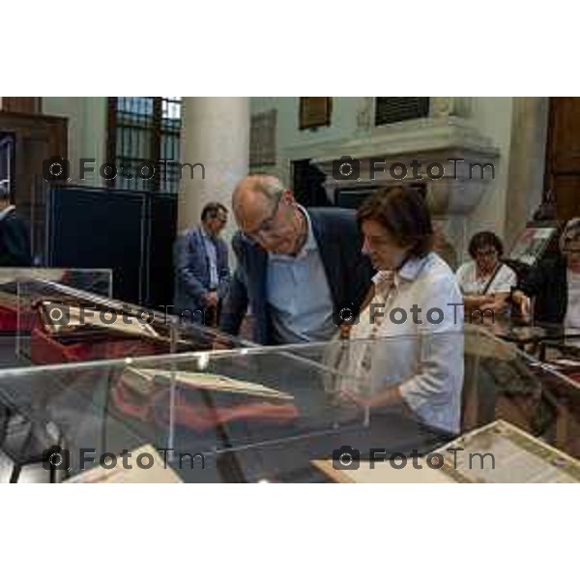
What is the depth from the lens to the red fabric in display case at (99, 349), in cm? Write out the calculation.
Opposite edges: (29, 346), (169, 346)
Real size across the view ≈ 36.9 cm
Size in the image = 169 − 29 = 140 px
Focal length ≈ 770 px
Depth = focal length × real size ÷ size in the image = 770 × 36.9 ÷ 140 = 202.9 cm
